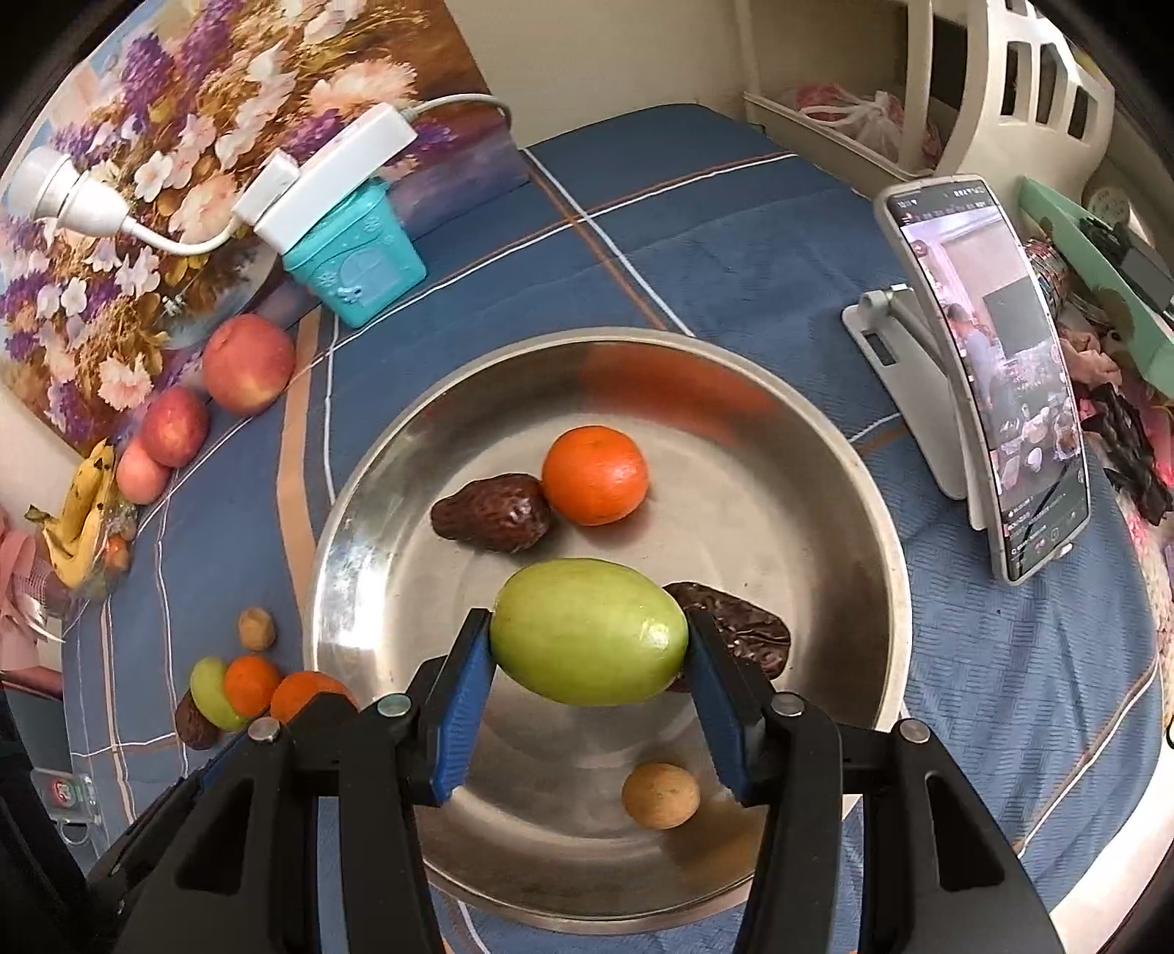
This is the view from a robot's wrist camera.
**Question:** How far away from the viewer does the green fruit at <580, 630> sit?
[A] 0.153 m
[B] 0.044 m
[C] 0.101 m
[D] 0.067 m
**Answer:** [C]

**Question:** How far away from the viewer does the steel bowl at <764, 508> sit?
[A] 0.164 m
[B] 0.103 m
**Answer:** [A]

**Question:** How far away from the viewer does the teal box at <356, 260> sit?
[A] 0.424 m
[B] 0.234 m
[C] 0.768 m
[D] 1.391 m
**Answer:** [B]

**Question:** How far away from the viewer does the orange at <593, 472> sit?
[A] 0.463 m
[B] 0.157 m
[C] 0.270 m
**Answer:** [B]

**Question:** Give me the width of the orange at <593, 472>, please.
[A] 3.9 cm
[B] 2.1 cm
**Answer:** [A]

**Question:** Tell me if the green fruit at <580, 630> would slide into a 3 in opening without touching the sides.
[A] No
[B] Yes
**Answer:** [B]

